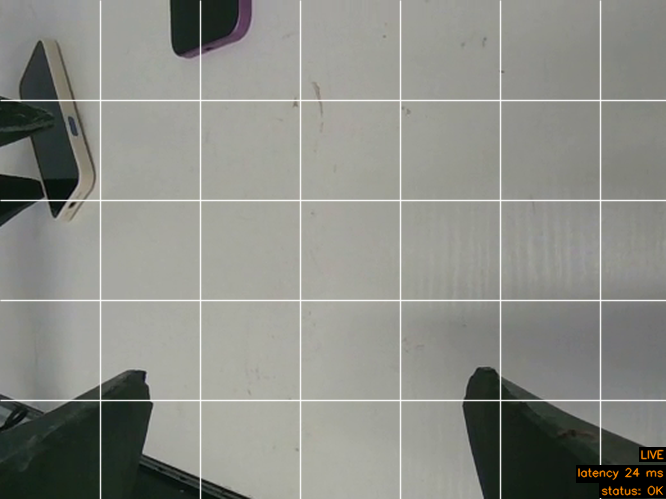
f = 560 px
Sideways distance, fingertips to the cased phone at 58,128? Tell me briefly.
Approximately 21.5 centimeters left.

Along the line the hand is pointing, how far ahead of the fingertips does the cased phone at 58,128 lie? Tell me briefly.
Looks like 33.4 centimeters.

